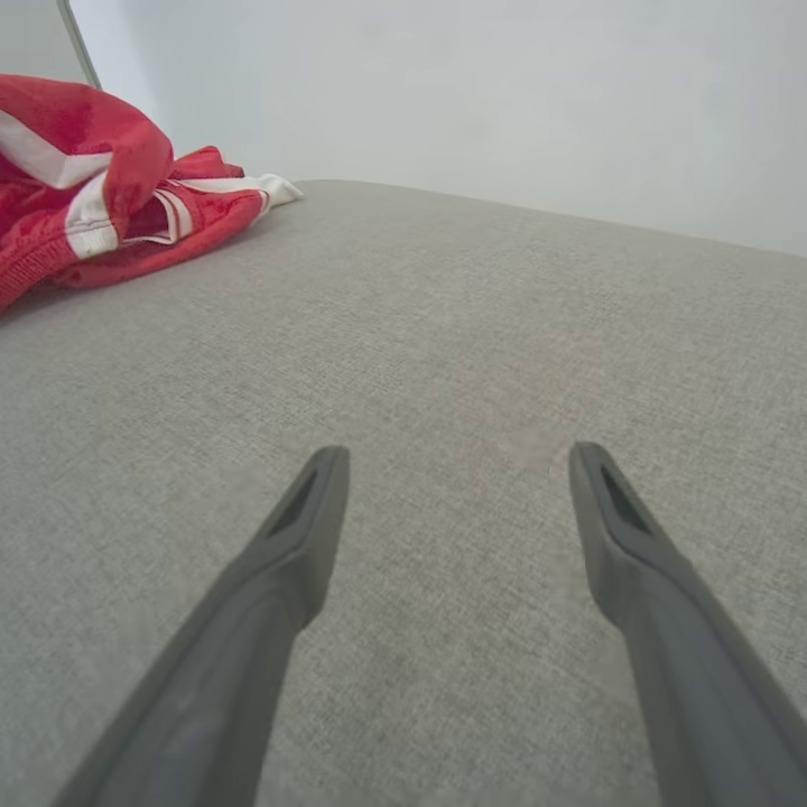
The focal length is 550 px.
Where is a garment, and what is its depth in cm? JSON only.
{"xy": [42, 191], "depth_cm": 33.9}
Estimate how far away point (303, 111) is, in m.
0.743
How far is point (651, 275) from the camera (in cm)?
28.9
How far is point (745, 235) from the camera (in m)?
0.503
